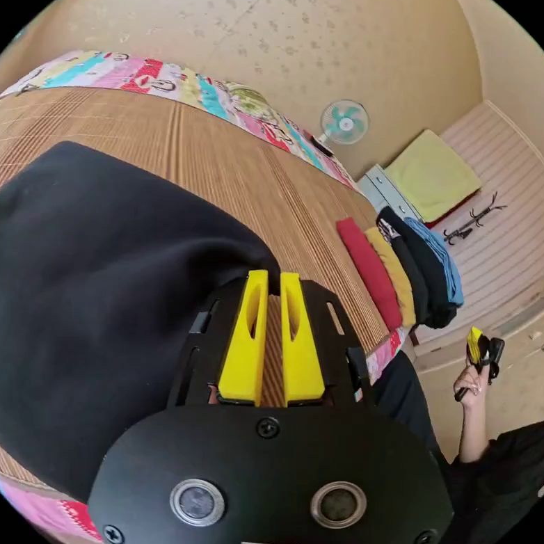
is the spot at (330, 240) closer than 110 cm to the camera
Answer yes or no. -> yes
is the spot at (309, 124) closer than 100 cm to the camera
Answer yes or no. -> no
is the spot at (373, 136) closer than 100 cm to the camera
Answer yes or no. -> no
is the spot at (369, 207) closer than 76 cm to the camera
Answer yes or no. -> no
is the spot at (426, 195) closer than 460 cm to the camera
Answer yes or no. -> yes
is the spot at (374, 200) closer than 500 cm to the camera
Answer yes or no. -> yes
